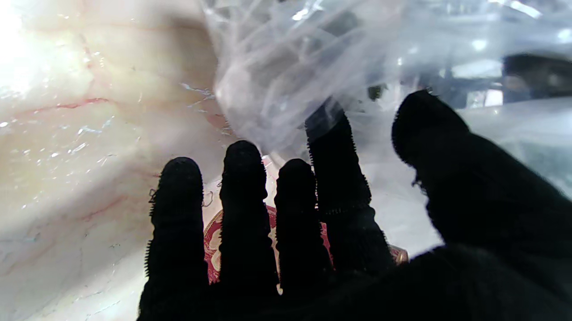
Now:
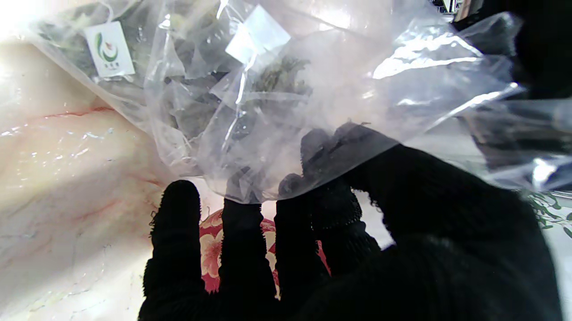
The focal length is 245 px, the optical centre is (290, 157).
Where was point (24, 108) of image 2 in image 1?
[11, 102]
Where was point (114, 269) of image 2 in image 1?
[126, 269]
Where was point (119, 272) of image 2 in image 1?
[132, 272]
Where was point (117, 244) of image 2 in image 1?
[126, 243]
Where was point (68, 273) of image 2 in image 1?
[77, 275]
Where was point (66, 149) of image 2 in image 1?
[62, 145]
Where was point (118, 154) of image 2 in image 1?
[119, 149]
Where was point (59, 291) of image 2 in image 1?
[69, 295]
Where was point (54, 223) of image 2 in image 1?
[57, 225]
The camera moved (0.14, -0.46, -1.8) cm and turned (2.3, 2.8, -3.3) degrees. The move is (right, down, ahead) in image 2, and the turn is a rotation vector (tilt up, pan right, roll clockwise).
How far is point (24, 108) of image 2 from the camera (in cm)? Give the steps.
Match in image 1: (11, 102)
Lens distortion: too large to triangulate
Estimated depth ~ 13.9 cm
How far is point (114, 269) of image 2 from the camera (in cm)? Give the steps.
Match in image 1: (126, 269)
Lens distortion: small
Corrected for the turn = (126, 269) rotated by (-2.3, -2.8, 3.3) degrees = (98, 275)
Shift in x = 98 - 114 = -16 px
Pixels from centre = 98 - 290 = -192 px
Depth = (focal length * move right - pixels from centre * move ahead) / shift = (245 * 0.14 - (-192) * (-1.8)) / (-16) = (34.3 - 345.6) / (-16) = -311.3 / (-16) = 19.5 cm
